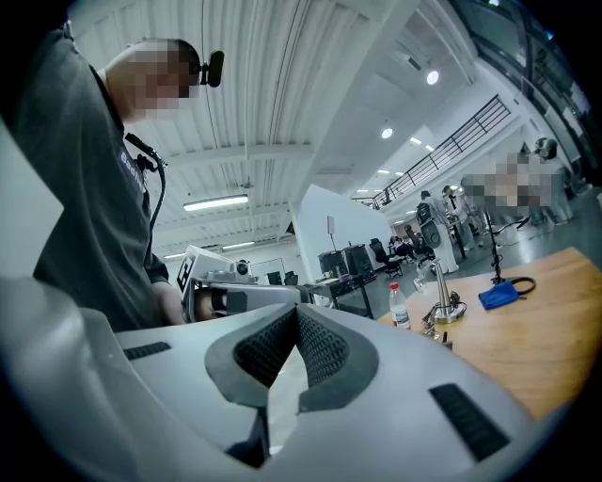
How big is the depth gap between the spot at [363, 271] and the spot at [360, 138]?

0.70 m

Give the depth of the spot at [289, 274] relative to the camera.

3.98 m

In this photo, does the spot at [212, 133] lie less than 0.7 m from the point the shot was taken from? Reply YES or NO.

NO

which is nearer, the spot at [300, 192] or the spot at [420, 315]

the spot at [420, 315]

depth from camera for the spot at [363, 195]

4.99 m

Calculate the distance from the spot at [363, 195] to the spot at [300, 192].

3.17 m

